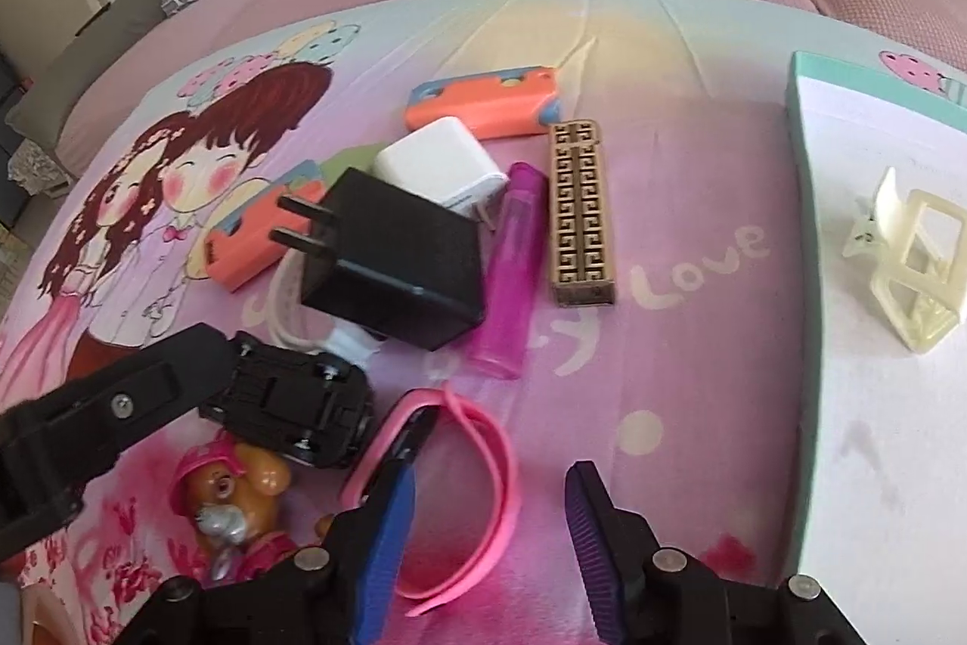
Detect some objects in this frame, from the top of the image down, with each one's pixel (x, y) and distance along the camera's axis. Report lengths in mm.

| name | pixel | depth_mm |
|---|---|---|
| toy dog figurine | [524, 101] | 178 |
| white charger | [441, 162] | 166 |
| black power adapter | [385, 258] | 123 |
| brown patterned block | [581, 267] | 143 |
| purple marker | [497, 348] | 141 |
| pink wristband | [490, 440] | 135 |
| toy dog figurine | [230, 491] | 125 |

